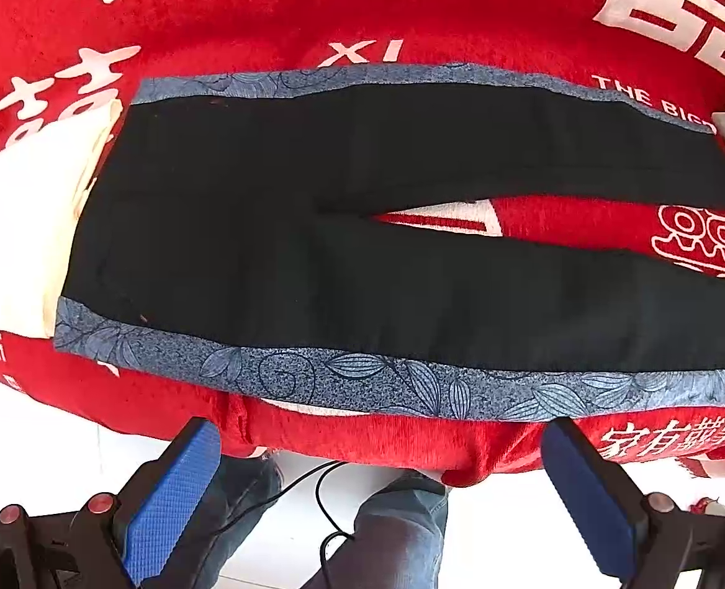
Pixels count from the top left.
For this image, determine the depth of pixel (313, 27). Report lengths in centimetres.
42.2cm

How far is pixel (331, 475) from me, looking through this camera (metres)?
0.801m

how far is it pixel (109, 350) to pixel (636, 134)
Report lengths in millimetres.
649mm

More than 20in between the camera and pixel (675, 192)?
nope

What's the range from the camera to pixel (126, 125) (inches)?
15.9in

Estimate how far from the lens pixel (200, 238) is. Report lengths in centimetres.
34.7cm

